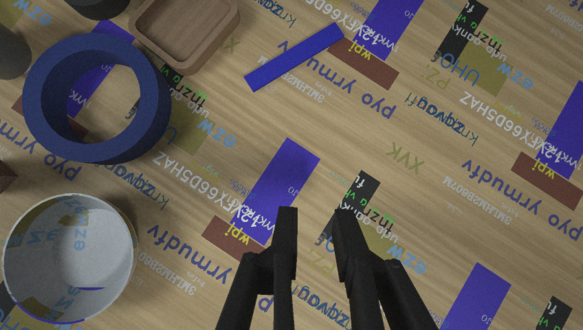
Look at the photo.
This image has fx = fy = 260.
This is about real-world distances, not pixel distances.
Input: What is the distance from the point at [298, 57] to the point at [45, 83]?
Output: 8.1 in
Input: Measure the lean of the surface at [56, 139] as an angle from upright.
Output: 90°
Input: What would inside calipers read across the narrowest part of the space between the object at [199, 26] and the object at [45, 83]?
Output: 0.3 in
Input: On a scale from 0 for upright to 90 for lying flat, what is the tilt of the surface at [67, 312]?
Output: 21°
